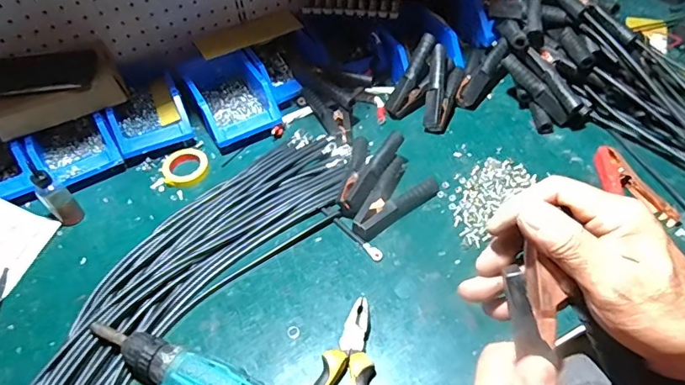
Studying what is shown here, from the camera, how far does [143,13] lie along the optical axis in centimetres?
80.9

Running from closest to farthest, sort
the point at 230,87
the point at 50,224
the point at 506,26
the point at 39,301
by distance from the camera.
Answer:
the point at 39,301
the point at 50,224
the point at 506,26
the point at 230,87

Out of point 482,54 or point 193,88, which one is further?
point 482,54

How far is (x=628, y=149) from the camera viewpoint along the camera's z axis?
72.3cm

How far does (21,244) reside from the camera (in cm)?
68.6

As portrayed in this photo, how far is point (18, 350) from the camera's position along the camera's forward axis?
587 mm

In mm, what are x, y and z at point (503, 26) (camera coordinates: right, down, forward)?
(272, -280, 807)

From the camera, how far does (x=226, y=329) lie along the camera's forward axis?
23.14 inches

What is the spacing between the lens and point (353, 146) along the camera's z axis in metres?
0.766

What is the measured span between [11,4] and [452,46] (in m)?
0.701

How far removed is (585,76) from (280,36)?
1.690ft

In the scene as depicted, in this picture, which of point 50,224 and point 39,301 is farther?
point 50,224

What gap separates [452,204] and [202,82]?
47.6cm

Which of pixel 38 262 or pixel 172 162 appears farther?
pixel 172 162

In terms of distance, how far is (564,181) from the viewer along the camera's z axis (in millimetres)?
292

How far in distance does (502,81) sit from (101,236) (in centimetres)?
70.8

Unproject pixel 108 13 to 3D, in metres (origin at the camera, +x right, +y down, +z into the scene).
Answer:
(-0.381, -0.293, 0.782)

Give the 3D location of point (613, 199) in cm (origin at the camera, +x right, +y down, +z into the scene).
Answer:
(15.8, 0.4, 28.0)

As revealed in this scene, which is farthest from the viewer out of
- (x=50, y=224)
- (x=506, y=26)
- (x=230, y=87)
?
(x=230, y=87)

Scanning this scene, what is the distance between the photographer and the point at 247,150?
31.05 inches

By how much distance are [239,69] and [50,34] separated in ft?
0.976

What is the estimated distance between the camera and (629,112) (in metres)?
0.737

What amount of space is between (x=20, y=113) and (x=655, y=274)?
0.802 metres
